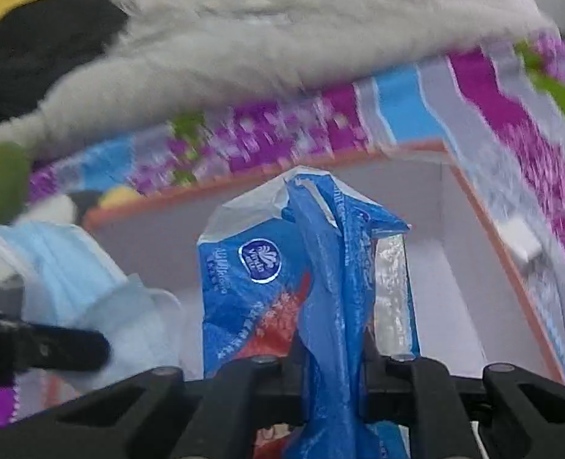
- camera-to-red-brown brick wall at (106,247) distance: red-brown brick wall not visible
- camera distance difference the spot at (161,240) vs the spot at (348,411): 0.288 metres
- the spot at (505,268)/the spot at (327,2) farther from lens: the spot at (327,2)
